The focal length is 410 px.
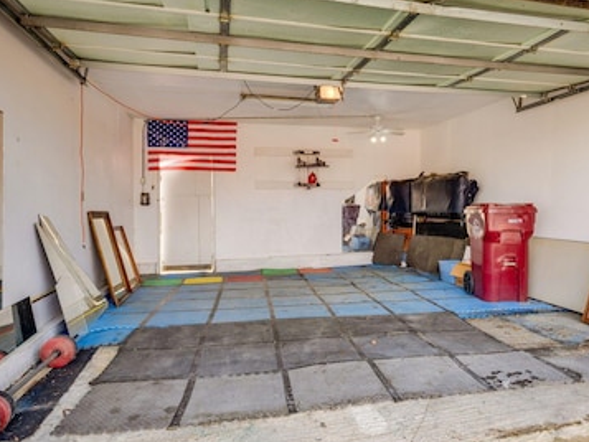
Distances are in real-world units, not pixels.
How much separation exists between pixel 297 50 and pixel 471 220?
3.44 metres

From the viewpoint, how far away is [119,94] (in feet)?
21.8

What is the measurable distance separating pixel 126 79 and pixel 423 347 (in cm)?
500

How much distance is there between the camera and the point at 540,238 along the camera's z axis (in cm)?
551

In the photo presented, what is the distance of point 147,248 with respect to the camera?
340 inches

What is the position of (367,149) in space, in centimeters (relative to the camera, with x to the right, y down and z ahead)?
(171, -165, 925)

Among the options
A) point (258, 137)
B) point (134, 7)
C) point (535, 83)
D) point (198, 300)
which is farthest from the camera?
point (258, 137)

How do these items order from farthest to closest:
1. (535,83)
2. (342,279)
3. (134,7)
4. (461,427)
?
(342,279), (535,83), (134,7), (461,427)

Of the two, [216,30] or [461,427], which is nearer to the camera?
[461,427]

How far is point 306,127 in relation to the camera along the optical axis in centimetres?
897

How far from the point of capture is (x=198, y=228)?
8.85 metres

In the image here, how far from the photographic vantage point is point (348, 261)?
30.1 feet

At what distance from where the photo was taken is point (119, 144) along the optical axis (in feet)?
24.3

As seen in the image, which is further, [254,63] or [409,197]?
[409,197]

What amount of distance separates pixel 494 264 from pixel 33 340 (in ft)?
16.7

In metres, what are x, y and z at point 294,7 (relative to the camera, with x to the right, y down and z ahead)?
(0.02, -1.54, 2.95)

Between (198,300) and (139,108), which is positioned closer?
(198,300)

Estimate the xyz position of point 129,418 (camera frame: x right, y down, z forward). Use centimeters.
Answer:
(-99, 121, 273)

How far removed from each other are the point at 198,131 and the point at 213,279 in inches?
119

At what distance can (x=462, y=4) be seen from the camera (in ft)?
9.10

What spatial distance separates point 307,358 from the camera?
11.8 feet

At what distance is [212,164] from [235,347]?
5.39m

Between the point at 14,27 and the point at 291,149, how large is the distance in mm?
5733
